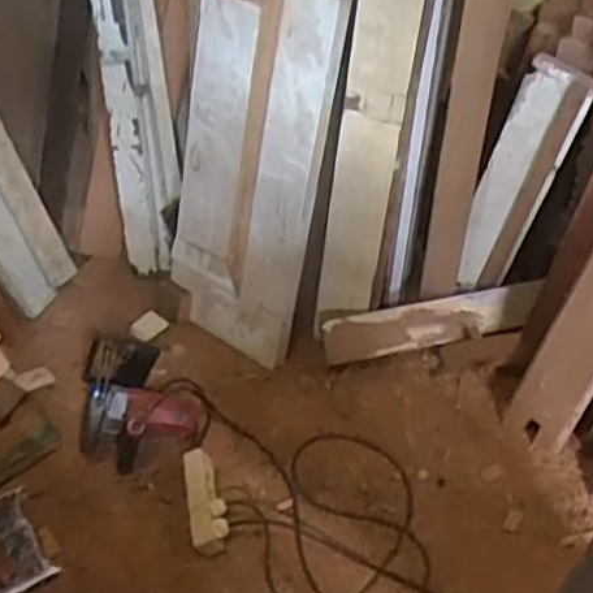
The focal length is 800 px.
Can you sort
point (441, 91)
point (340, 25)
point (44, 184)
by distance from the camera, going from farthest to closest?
point (44, 184), point (441, 91), point (340, 25)

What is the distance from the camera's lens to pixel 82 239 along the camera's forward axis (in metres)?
1.953

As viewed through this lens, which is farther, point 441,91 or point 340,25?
point 441,91

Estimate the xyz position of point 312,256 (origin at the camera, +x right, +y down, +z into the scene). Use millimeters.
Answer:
(32, -79, 1585)

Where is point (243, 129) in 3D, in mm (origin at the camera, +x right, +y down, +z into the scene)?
(-100, -319, 1525)

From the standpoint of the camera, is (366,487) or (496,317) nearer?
(366,487)

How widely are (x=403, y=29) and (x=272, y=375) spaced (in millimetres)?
761

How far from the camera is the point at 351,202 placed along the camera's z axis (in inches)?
60.84

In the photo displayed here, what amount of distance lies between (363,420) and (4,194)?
0.901 metres

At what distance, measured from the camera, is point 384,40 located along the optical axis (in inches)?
50.88

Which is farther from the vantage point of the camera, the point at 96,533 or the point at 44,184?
the point at 44,184

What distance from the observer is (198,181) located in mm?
1656

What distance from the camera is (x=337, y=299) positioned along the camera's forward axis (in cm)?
165.4

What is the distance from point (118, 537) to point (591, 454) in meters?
0.903

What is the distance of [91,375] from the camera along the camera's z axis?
156.6cm

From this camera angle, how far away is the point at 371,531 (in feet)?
4.720

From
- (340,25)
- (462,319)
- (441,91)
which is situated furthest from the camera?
(462,319)

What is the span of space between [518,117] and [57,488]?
3.669 ft

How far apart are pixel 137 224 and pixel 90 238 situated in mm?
192

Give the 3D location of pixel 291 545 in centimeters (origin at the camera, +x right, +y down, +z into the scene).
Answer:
(-0.8, 44.7, 142.0)

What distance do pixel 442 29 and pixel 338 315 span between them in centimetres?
60.7

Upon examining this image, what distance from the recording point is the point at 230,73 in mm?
1484

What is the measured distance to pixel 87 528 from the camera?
4.635 ft
